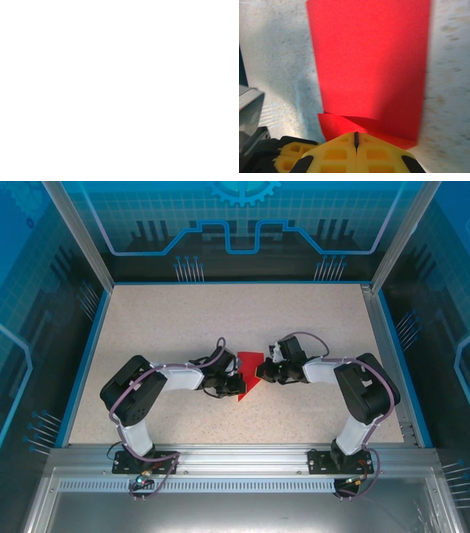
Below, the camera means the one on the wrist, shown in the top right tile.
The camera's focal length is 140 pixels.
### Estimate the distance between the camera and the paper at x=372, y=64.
approx. 95 millimetres

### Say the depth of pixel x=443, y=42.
approx. 64 millimetres

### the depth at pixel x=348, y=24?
approx. 104 millimetres

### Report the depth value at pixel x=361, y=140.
approx. 78 millimetres

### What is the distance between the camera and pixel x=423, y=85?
approx. 74 millimetres

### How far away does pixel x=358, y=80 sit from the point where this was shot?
approx. 108 millimetres

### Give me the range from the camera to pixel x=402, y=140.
approx. 90 millimetres

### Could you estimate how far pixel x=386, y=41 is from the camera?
approx. 85 millimetres

